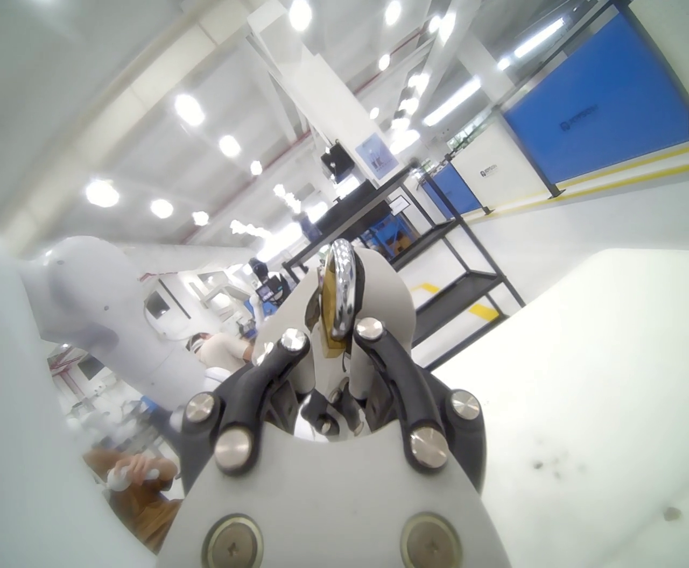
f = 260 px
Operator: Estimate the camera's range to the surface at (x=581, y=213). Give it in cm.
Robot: 195.2 cm
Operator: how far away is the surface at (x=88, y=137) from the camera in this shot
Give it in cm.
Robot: 246.5 cm
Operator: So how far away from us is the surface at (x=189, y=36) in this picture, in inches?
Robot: 91.1 in
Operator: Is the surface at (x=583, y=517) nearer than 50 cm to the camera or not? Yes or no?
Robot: Yes
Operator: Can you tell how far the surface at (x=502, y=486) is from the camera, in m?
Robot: 0.299 m
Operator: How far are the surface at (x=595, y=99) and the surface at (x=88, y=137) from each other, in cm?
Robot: 451.5 cm
